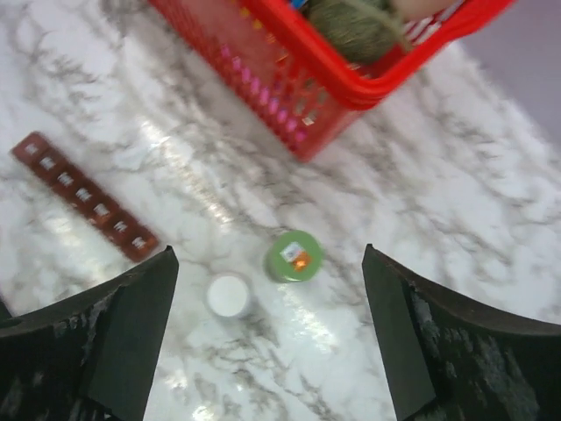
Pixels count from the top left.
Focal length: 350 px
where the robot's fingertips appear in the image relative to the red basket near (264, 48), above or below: below
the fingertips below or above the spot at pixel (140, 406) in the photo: above
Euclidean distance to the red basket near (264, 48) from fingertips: 20.8 centimeters
